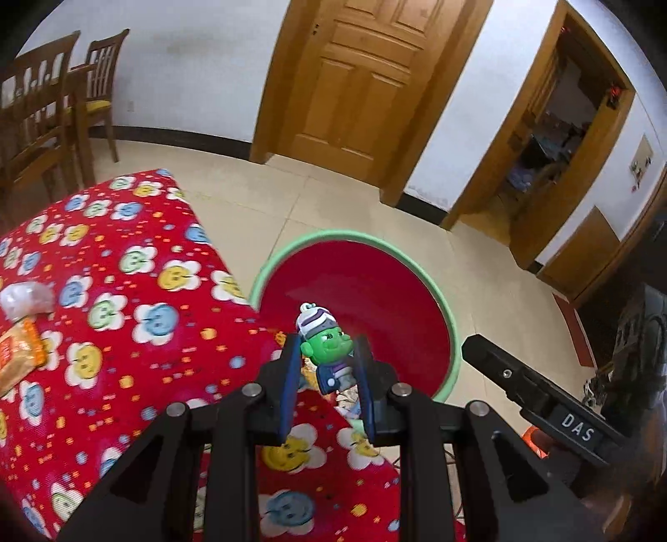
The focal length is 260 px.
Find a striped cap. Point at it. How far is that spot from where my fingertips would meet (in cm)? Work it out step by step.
Where the fingertips would meet: pixel (330, 342), depth ~ 13.1 cm
Striped cap: pixel (313, 319), depth ~ 12.3 cm
Ahead = object depth - fingertip depth = 12.3 - 13.1 = -0.8 cm
Right of the fingertips ~ -0.8 cm
Down from the fingertips ~ -1.4 cm
Straight-line distance = sqrt(ahead**2 + right**2 + down**2) = sqrt((-0.8)**2 + (-0.8)**2 + (-1.4)**2) = 1.8 cm
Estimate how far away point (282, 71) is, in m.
1.103
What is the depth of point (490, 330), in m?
1.105
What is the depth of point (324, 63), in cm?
114.2
